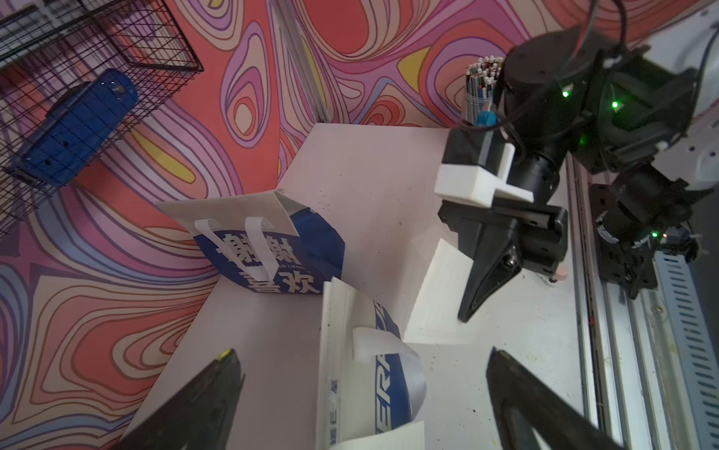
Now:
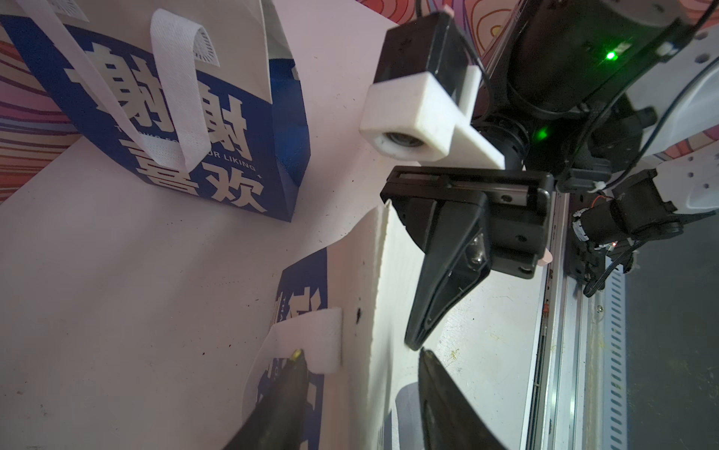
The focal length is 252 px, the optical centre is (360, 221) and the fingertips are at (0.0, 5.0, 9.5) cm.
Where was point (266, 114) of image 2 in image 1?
[298, 241]
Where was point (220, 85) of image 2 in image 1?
[276, 234]
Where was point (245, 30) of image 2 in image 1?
[277, 213]
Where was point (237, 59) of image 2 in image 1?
[278, 223]
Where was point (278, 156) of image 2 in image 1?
[317, 255]
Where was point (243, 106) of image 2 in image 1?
[288, 240]
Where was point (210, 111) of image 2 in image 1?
[275, 246]
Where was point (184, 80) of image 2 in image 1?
[259, 239]
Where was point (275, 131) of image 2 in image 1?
[307, 246]
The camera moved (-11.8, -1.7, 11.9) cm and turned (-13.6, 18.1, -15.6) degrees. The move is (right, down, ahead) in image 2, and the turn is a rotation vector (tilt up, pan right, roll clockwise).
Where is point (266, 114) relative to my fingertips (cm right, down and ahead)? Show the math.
Match in image 1: (298, 241)
Lens distortion: small
Without the rotation = (298, 241) rotated by (13.6, -18.1, 15.6) degrees = (207, 147)
Shift in x = 207 − 266 = -59 px
Pixels from centre = 207 − 360 = -153 px
Depth = (focal length × move right − pixels from centre × move ahead) / shift = (252 × (-11.8) − (-153) × 11.9) / (-59) = (-2973.6 − (-1820.7)) / (-59) = -1152.9 / (-59) = 19.5 cm
Right of the camera ≈ -7.3 cm
Down from the camera ≈ -7.8 cm
From the fingertips = (right, down, depth) − fingertips = (-7.3, -7.8, 19.5) − (0.0, 5.0, 9.5) = (-7.3, -12.8, 10.0) cm
If I closed now, would that point be between the fingertips? no
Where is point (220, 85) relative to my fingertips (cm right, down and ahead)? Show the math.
Match in image 1: (276, 234)
Lens distortion: small, but non-square pixels can throw off triangulation
Estimated depth ≈ 18.5 cm
Right of the camera ≈ -10.4 cm
Down from the camera ≈ -9.3 cm
From the fingertips = (right, down, depth) − fingertips = (-10.4, -9.3, 18.5) − (0.0, 5.0, 9.5) = (-10.4, -14.3, 9.0) cm
If I closed now, would that point be between the fingertips? no
